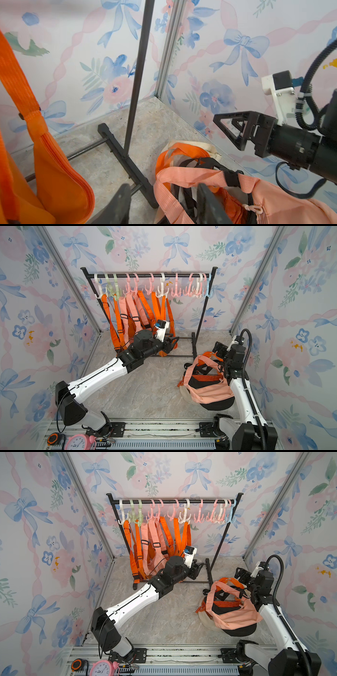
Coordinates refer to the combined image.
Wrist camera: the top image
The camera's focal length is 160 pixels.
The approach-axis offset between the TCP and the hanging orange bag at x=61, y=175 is 5.7 inches.
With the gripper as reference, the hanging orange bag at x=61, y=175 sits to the left.
